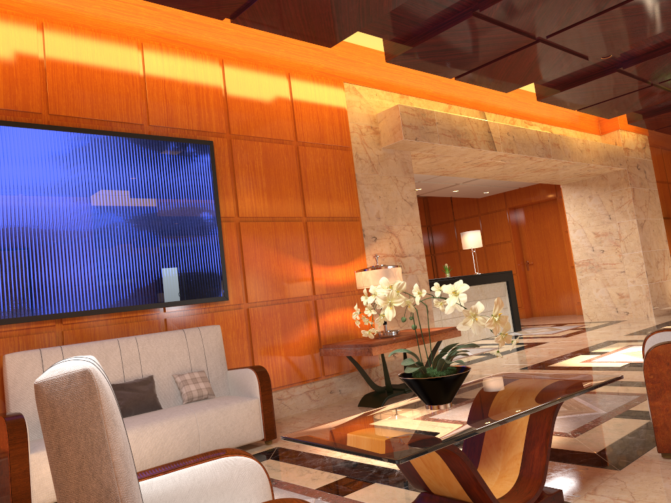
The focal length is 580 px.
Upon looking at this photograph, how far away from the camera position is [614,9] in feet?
17.0

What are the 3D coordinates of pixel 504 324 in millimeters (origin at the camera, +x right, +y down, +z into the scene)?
(701, 400, 2412)

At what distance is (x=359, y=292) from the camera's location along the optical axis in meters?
6.27

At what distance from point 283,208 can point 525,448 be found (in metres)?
3.60

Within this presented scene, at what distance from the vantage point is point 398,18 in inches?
200

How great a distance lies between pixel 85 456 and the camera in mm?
1196

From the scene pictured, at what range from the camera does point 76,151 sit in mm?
4479

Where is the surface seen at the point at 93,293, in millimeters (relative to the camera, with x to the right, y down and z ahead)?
(-1826, 494, 4379)

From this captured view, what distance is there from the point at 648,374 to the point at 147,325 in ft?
11.6

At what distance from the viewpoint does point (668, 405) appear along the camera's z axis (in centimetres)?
300

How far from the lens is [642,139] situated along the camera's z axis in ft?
37.7

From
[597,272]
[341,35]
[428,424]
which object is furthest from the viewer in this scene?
[597,272]

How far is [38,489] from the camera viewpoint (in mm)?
3337

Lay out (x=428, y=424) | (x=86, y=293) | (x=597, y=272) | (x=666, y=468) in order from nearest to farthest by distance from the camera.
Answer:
(x=428, y=424), (x=666, y=468), (x=86, y=293), (x=597, y=272)

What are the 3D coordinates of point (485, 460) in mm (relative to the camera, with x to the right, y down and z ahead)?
(722, 1121, 2799)

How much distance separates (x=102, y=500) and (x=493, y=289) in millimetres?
10076

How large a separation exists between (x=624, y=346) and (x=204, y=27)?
6.16m

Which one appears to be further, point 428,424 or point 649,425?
point 649,425

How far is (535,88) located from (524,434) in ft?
19.6

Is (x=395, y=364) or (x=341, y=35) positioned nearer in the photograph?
(x=341, y=35)

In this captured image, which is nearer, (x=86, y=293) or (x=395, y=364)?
(x=86, y=293)

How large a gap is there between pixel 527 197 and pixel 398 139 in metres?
7.94

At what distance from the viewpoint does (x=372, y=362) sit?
6.19 meters
